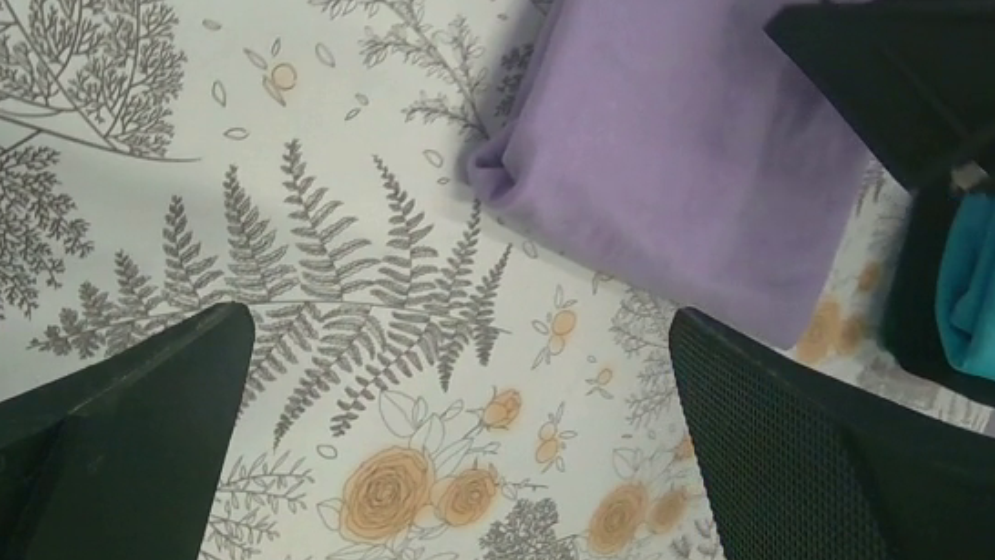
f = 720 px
| end effector to the cloth at (667,152) axial | 12.4 centimeters |
| the cloth at (667,152) L/R | right |
